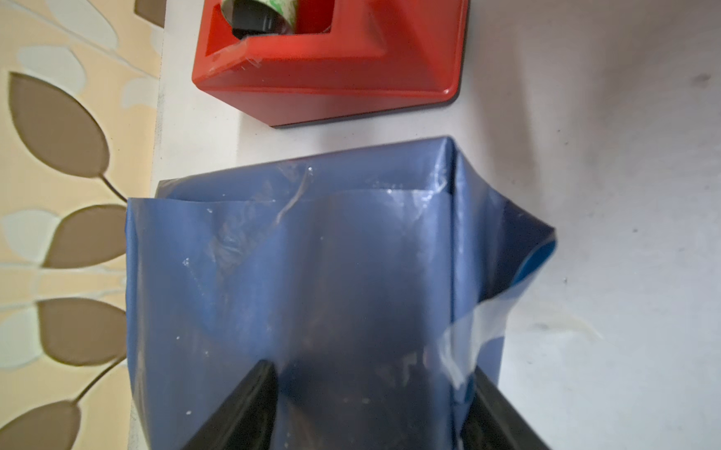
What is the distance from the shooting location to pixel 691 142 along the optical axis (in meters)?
0.095

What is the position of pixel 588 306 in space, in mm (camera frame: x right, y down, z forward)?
(90, 30, 107)

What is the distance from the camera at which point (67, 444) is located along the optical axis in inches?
12.23

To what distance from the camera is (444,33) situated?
0.404ft

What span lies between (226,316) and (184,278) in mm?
34

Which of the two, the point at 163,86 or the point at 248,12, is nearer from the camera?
the point at 248,12

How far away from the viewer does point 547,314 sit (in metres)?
0.114

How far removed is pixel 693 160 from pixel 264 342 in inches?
6.50

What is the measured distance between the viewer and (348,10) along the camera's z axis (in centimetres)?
12.2

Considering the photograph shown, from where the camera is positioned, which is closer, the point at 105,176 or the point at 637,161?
the point at 637,161

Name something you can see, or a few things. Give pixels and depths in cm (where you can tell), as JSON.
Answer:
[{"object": "red tape dispenser", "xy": [335, 57], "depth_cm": 12.7}, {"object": "paper", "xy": [315, 251]}]

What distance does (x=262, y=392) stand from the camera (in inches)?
3.26

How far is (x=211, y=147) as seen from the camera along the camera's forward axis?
28.6 centimetres

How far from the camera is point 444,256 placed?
0.072 m

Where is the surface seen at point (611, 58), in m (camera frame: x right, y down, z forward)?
(0.103, -0.064, 0.110)

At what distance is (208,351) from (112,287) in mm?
338

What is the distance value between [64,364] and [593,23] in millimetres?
521

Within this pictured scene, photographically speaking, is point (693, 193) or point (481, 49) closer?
point (693, 193)
